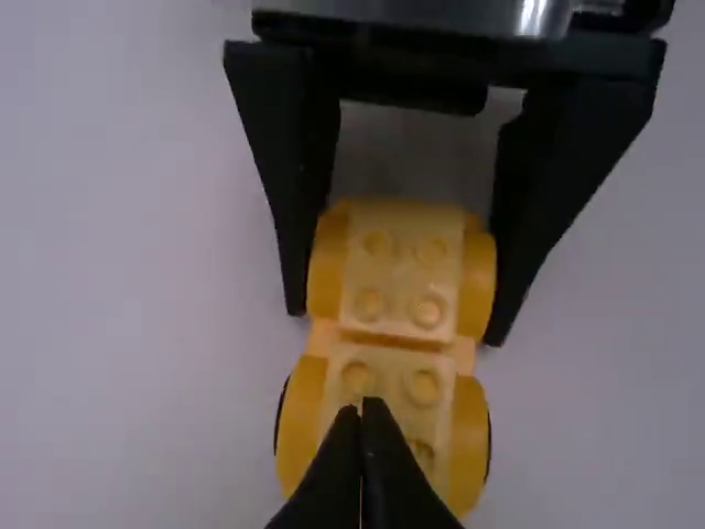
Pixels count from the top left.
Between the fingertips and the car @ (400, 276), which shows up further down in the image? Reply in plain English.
In the image, the fingertips appear further down.
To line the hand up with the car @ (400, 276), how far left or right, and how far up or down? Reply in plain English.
Getting the TCP in line with the car @ (400, 276) takes 0.010m to the right and 0.020m up.
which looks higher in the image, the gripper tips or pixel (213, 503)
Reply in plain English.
The gripper tips are higher in the image.
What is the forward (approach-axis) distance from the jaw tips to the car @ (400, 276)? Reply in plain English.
Ignoring sideways offset, the car @ (400, 276) is ahead of the fingertips along the approach axis by 0.033m.
